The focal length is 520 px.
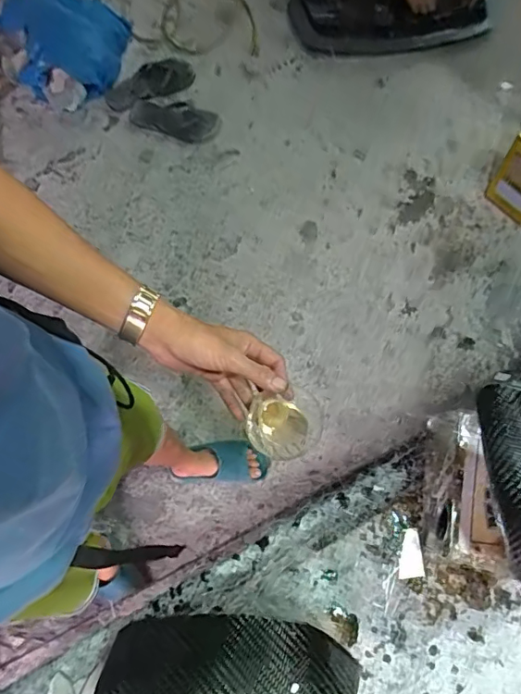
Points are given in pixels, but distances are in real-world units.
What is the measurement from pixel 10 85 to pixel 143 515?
53.77 inches

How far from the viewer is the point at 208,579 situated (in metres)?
0.583

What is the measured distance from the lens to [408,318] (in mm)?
1436

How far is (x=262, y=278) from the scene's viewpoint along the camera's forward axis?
1.503 meters

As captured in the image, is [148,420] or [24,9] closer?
[148,420]

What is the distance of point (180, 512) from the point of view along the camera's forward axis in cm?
131.9

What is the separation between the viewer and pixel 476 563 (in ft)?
1.587

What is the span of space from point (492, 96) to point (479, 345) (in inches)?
29.30

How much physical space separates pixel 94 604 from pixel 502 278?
1388mm

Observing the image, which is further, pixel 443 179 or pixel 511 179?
pixel 443 179

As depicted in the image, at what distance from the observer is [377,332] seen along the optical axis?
1.431m

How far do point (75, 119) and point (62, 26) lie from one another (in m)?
0.225

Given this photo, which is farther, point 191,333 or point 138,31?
point 138,31

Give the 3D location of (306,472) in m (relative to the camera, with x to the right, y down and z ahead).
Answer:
(0.124, 0.336, 1.333)

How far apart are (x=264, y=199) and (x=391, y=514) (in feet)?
3.950

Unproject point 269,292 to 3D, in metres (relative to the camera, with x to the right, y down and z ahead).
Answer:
(0.029, -0.141, 1.486)

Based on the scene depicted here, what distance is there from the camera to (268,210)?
1610 millimetres

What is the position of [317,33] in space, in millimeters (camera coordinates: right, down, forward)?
(185, -957, 1766)

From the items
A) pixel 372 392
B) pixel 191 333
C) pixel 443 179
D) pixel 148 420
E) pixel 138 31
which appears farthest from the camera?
pixel 138 31

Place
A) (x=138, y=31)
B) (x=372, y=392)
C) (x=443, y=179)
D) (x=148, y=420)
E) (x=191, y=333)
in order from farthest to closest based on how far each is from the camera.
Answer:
(x=138, y=31), (x=443, y=179), (x=372, y=392), (x=148, y=420), (x=191, y=333)

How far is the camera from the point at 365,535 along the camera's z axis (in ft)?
1.934

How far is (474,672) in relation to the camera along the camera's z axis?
537mm

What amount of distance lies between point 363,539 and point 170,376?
91.5 centimetres
